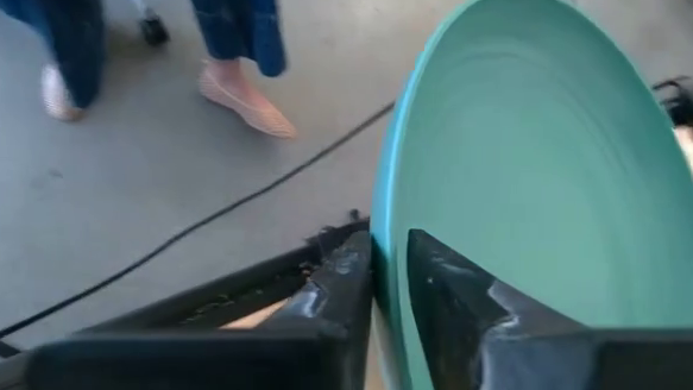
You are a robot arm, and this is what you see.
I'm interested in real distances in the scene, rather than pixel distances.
The spot at x=691, y=89 lies at a distance from the spot at x=552, y=118 of about 27.3 cm.
The image puts the spot at x=253, y=138 at a depth of 67.3 cm.
From the viewpoint of this photo, the spot at x=552, y=118 is 17.0 cm away.
The Euclidean distance from the spot at x=372, y=287 to the spot at x=304, y=10 measures 77.4 cm.
Checking the spot at x=220, y=284 against the spot at x=304, y=10, the farther from the camera turns out to be the spot at x=304, y=10.
Subtracting the depth of the spot at x=372, y=287 from that of the spot at x=691, y=89 gives 24.2 cm.
From the viewpoint of this photo, the spot at x=202, y=165 is 63.6 cm away.
The segment joining the spot at x=202, y=165 and the spot at x=253, y=138 has a length of 9.8 cm.
